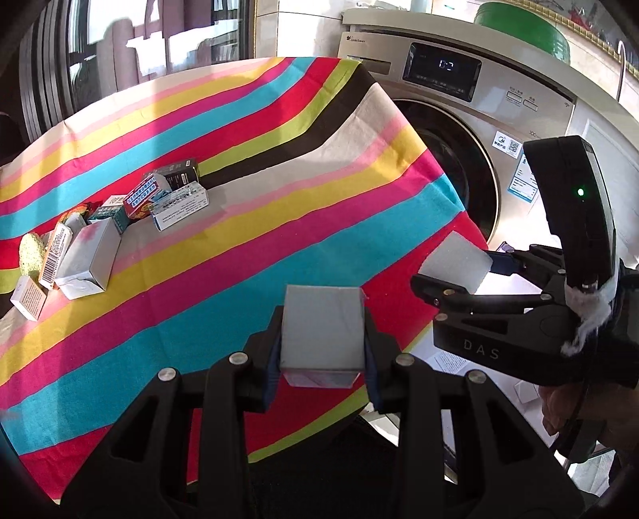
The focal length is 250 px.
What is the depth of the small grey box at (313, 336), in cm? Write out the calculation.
True size ~ 3.3 cm
Opposite edges: (281, 335), (363, 338)
Size in the image = sqrt((363 - 281)**2 + (338 - 335)**2) = 82 px
Depth = focal length * true size / size in the image = 250 * 3.3 / 82 = 10.1 cm
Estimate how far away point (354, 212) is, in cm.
27.8
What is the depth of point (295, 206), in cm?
27.8
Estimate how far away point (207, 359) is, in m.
0.153
